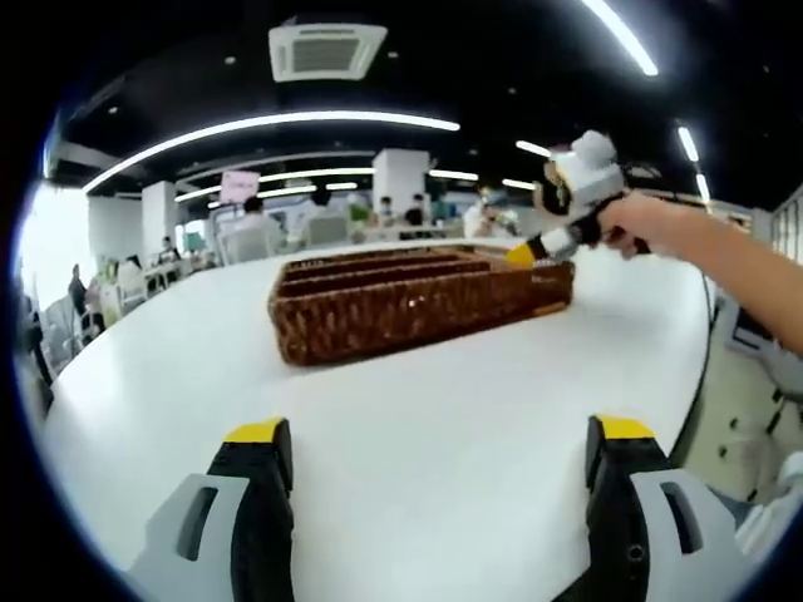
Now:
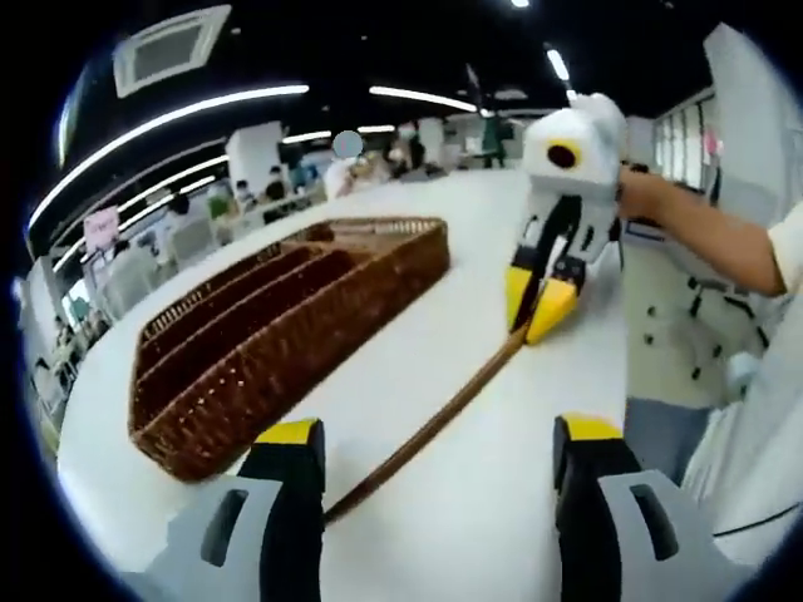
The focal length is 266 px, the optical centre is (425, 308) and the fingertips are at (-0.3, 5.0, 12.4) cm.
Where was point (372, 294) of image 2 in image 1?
[511, 295]
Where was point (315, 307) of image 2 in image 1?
[470, 282]
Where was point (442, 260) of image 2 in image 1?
[567, 294]
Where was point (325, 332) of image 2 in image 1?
[468, 306]
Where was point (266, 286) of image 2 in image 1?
[424, 264]
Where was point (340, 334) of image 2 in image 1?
[476, 314]
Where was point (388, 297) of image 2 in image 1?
[521, 303]
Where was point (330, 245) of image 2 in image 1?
[477, 257]
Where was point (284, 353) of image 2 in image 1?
[436, 304]
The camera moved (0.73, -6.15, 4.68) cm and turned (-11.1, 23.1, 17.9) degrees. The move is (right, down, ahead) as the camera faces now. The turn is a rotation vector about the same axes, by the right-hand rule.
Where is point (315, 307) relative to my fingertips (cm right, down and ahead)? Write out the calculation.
Same point in image 1: (470, 282)
Lens distortion: small
Corrected for the turn = (470, 282) rotated by (11.1, -23.1, -17.9) degrees = (343, 231)
Shift in y = 231 - 307 = -76 px
Pixels from centre = 231 - 308 = -77 px
Depth = (focal length * move down - pixels from centre * move ahead) / shift = (266 * (-6.15) - (-77) * 4.68) / (-76) = (-1635.9 - (-360.36)) / (-76) = -1275.54 / (-76) = 16.8 cm
Right of the camera: about -7.4 cm
Down from the camera: about 0.0 cm
From the fingertips = (right, down, depth) - fingertips = (-7.4, 0.0, 16.8) - (-0.3, 5.0, 12.4) = (-7.1, -5.0, 4.4) cm
Would the fingertips close on that exact spot? no
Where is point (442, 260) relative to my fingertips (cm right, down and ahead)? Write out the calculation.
Same point in image 1: (567, 294)
Lens distortion: too large to triangulate
Depth by eye: about 28.0 cm
Right of the camera = (x - centre x) * depth / focal length = (442 - 425) * 28.0 / 266 = 1.8 cm
Down from the camera = (y - centre y) * depth / focal length = (260 - 308) * 28.0 / 266 = -5.1 cm
From the fingertips = (right, down, depth) - fingertips = (1.8, -5.1, 28.0) - (-0.3, 5.0, 12.4) = (2.1, -10.1, 15.6) cm
Would the fingertips close on that exact spot? no
